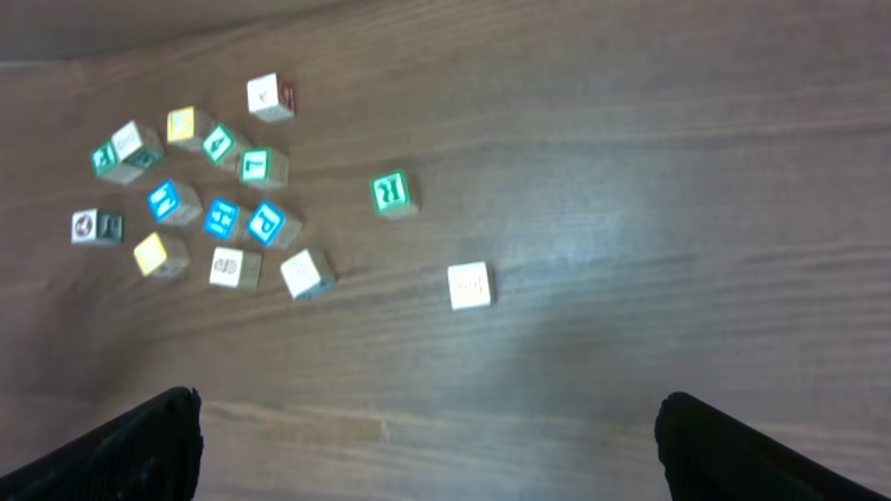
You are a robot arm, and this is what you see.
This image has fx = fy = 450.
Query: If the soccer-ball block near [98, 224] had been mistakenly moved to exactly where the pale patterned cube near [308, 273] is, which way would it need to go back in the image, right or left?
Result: Left.
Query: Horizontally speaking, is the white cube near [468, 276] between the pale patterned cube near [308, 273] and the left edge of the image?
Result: No.
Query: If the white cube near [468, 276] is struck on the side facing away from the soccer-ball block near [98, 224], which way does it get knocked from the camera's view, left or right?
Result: Left.
